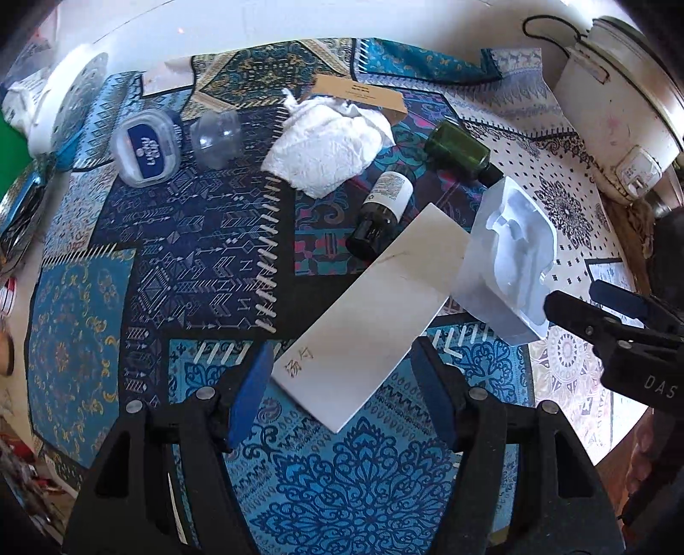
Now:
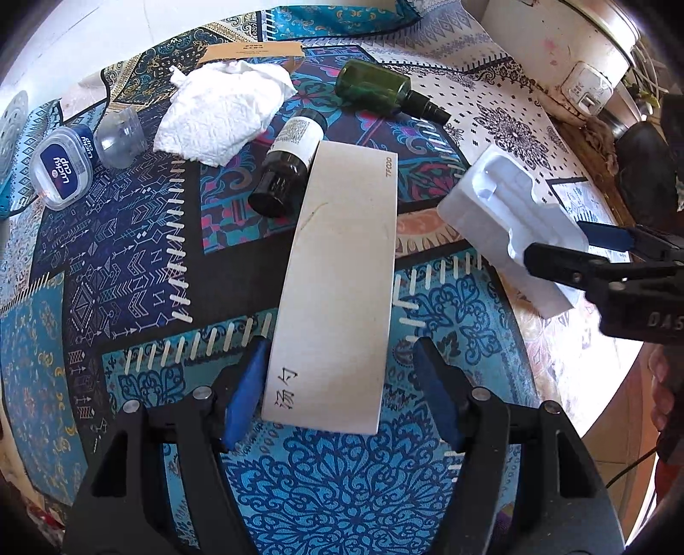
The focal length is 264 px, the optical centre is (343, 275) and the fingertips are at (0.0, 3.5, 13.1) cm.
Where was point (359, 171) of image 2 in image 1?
[438, 234]
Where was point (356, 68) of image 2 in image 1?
[445, 129]
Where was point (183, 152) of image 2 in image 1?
[291, 180]
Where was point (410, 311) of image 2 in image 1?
[455, 359]
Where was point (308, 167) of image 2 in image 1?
[398, 222]
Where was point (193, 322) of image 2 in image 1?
[276, 333]
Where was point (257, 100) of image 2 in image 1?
[363, 148]
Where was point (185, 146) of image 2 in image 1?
[293, 175]
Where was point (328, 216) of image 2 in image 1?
[402, 263]
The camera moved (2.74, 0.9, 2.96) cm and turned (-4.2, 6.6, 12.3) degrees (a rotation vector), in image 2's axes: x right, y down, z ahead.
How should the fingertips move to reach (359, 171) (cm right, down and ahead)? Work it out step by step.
Match in image 1: (438, 234)
Lens distortion: too large to triangulate
Depth ≈ 13.8 cm
Right of the camera ≈ 0.9 cm
Down from the camera ≈ -5.8 cm
Offset = (right, down, depth) − fingertips = (0.9, -5.8, 13.8) − (0.0, 3.5, 13.1) = (0.9, -9.3, 0.7) cm
Would closing now pinch that exact spot? no
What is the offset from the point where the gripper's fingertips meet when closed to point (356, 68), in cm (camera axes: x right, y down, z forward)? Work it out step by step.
Match in image 1: (445, 129)
Lens distortion: too large to triangulate
Depth ≈ 15.5 cm
Right of the camera ≈ 1.0 cm
Down from the camera ≈ -15.9 cm
Offset = (right, down, depth) − fingertips = (1.0, -15.9, 15.5) − (0.0, 3.5, 13.1) = (1.0, -19.4, 2.4) cm
Would closing now pinch that exact spot? no
